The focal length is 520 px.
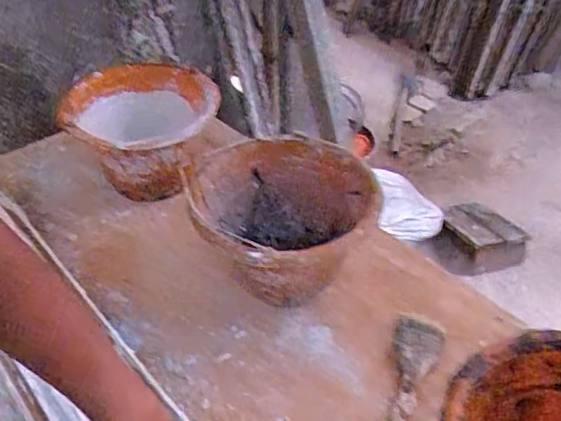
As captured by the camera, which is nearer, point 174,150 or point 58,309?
point 58,309

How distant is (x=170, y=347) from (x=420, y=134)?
1.812 meters

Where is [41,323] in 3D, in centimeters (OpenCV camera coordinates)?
(-21.4, 10.1, 46.1)

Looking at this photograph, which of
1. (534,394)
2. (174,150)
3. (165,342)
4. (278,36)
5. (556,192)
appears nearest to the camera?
(534,394)

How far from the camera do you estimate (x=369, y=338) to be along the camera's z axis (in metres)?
0.688

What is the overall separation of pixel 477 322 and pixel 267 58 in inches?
40.18

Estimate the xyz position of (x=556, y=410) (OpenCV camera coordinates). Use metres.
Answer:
(0.281, 0.205, 0.526)

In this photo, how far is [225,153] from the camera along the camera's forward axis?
0.750 meters

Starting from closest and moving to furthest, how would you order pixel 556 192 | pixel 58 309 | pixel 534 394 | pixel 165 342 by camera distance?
pixel 58 309 < pixel 534 394 < pixel 165 342 < pixel 556 192

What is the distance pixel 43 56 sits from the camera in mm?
1073

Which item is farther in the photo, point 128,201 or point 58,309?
point 128,201

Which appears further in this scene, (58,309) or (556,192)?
(556,192)

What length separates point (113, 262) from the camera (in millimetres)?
808

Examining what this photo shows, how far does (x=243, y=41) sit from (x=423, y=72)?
1.428m

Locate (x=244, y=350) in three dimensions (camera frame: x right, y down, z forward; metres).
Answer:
(-0.048, 0.188, 0.689)

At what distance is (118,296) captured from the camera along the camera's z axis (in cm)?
74.5

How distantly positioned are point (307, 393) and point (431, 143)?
1769 mm

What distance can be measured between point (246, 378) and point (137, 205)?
38.7 centimetres

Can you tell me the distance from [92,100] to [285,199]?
0.386 m

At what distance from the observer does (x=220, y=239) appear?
24.58 inches

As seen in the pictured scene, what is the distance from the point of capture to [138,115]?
2.893 ft

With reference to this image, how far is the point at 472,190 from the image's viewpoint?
210.5cm

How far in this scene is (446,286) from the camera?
2.503 ft
